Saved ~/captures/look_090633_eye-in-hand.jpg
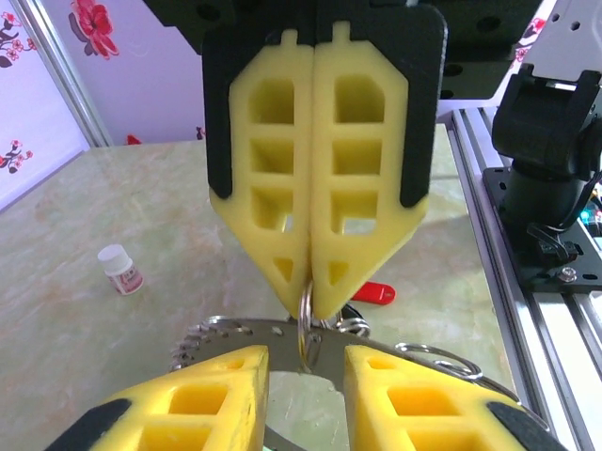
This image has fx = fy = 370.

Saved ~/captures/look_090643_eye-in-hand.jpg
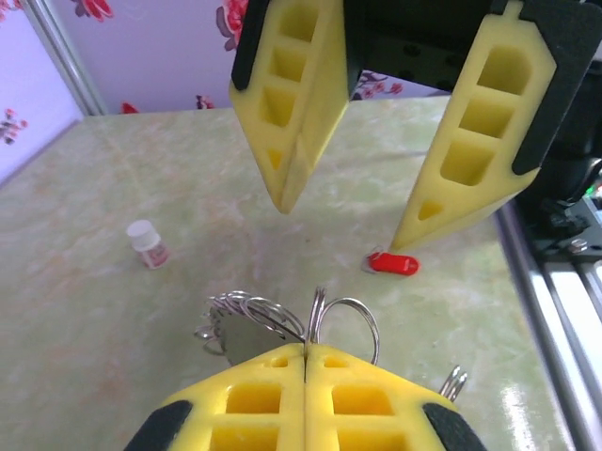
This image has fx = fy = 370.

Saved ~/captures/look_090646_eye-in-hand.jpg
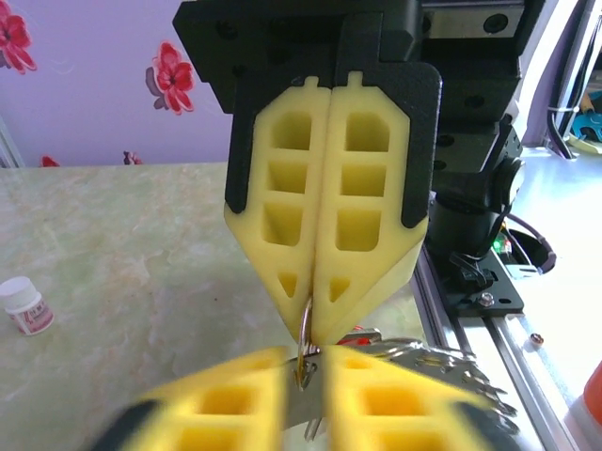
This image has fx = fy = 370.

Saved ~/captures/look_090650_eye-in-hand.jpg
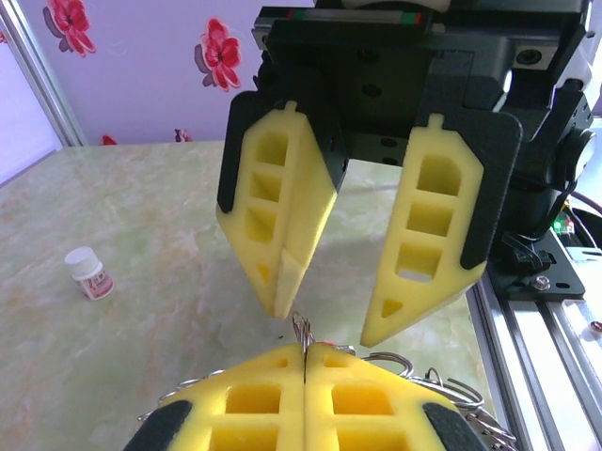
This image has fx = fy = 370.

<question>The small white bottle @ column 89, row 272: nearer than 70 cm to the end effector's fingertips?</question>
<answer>yep</answer>
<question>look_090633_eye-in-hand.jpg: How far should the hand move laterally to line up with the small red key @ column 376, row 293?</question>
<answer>right by 6.4 cm</answer>
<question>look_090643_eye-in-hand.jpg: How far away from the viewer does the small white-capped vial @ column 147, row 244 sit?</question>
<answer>38.4 cm</answer>
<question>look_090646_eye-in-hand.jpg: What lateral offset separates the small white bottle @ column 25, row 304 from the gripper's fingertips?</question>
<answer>left by 25.2 cm</answer>
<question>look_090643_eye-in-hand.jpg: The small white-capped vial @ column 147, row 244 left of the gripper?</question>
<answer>yep</answer>
